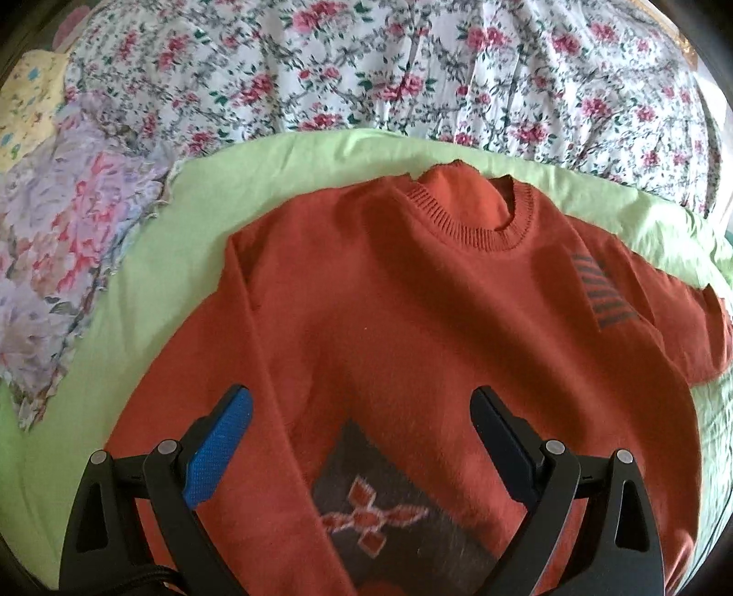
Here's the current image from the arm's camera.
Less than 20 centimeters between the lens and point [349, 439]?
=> Yep.
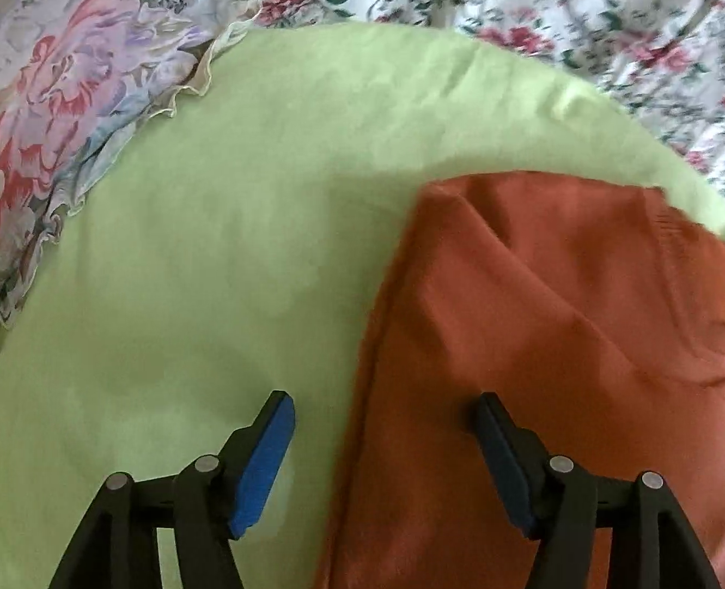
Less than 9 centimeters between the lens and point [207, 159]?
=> Nope.
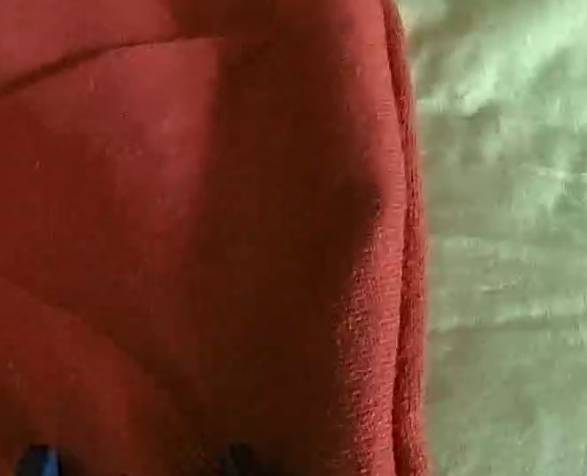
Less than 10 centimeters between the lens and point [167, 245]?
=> Nope.
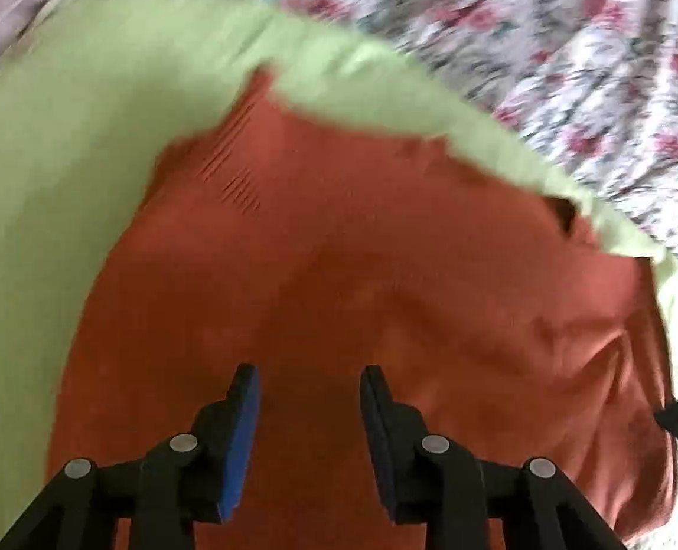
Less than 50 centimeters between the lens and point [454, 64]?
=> Yep.
